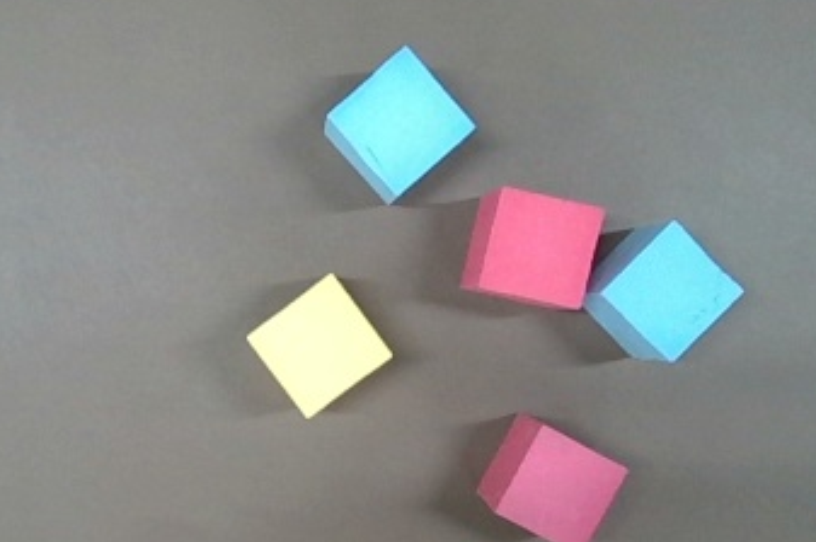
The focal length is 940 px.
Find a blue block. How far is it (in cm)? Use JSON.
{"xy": [398, 124], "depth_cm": 53.3}
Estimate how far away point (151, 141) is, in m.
0.594
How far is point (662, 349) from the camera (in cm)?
54.5
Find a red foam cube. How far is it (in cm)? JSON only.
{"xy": [548, 485], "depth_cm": 55.2}
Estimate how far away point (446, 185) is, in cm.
59.6
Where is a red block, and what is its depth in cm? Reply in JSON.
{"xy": [533, 243], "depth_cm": 54.0}
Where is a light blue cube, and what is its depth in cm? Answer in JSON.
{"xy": [657, 293], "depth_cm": 54.1}
